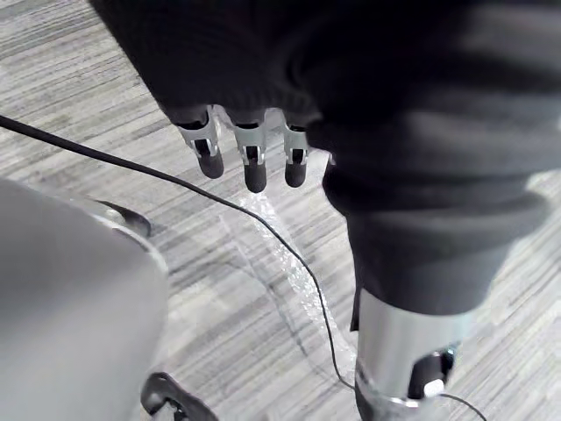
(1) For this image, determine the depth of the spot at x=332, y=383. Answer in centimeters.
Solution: 62.4 centimeters
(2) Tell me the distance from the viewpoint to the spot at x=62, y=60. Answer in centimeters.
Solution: 52.7 centimeters
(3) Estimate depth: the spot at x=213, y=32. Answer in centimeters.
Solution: 5.4 centimeters
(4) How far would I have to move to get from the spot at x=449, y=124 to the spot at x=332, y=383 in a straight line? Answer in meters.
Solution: 0.707 meters
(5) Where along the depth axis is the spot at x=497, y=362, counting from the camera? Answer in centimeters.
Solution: 73.7 centimeters
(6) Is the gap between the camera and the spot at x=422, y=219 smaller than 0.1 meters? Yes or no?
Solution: yes
